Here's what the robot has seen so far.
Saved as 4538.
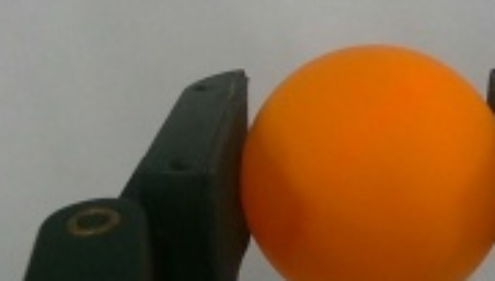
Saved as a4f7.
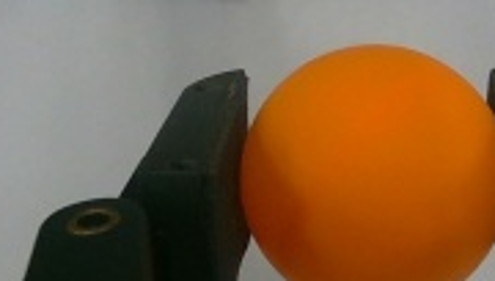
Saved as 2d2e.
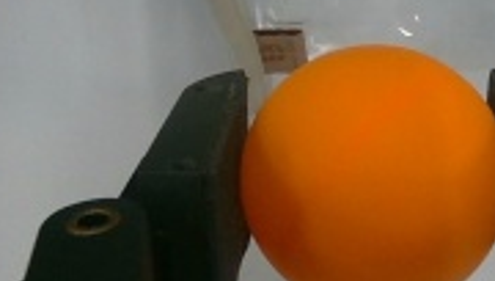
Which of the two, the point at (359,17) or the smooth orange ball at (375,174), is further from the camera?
For the point at (359,17) versus the smooth orange ball at (375,174), the deeper object is the point at (359,17).
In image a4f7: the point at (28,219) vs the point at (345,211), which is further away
For the point at (28,219) versus the point at (345,211), the deeper object is the point at (28,219).
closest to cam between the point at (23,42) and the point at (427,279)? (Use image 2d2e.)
The point at (23,42) and the point at (427,279) differ in depth, and the closer of them is the point at (427,279).
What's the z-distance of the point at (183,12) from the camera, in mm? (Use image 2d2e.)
The point at (183,12) is at a depth of 292 millimetres.
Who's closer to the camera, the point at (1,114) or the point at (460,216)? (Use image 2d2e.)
From the camera's viewpoint, the closer of the point at (1,114) and the point at (460,216) is the point at (460,216).
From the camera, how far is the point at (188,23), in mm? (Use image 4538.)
Seen from the camera, the point at (188,23) lies at a depth of 181 millimetres.
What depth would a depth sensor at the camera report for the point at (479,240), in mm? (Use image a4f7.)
The camera is separated from the point at (479,240) by 86 millimetres.
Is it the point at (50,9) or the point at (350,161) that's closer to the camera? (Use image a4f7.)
Of the point at (350,161) and the point at (50,9), the one nearer the lens is the point at (350,161).
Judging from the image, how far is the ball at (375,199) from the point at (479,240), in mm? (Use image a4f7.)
Between the ball at (375,199) and the point at (479,240), the distance is 18 millimetres.
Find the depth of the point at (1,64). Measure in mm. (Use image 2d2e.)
The range from the camera to the point at (1,64) is 307 millimetres.
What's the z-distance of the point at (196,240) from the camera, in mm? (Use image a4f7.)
The camera depth at the point at (196,240) is 80 millimetres.
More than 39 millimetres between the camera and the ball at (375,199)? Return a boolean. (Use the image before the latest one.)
True
